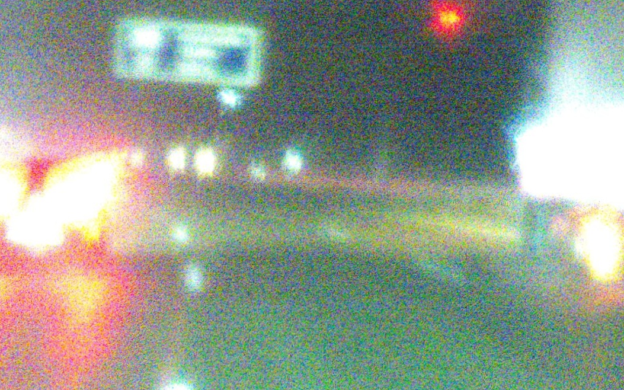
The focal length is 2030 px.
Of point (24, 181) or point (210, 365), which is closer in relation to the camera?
point (210, 365)

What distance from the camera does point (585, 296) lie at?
2480 cm

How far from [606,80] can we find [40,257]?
8.11 meters

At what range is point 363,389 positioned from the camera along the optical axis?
561 inches

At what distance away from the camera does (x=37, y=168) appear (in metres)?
27.9

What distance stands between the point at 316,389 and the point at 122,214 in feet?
47.4

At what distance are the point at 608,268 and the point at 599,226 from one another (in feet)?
3.95

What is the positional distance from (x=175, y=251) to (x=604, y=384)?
1460cm

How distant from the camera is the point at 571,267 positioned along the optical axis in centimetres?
2474

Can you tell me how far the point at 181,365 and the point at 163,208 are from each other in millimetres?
12282

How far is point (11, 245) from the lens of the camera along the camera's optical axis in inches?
1096

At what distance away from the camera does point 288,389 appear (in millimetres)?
14026

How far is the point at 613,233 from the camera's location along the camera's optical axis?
2490 cm

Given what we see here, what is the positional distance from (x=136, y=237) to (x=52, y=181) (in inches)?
54.8

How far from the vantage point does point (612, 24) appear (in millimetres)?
25008

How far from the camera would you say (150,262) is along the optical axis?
28.1m

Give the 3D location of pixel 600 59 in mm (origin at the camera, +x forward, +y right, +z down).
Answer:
(25757, 3656, -1706)

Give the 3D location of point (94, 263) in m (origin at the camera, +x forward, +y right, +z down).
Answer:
(28.00, -3.00, 0.94)

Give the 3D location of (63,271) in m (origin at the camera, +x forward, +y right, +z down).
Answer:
(27.90, -3.41, 1.05)
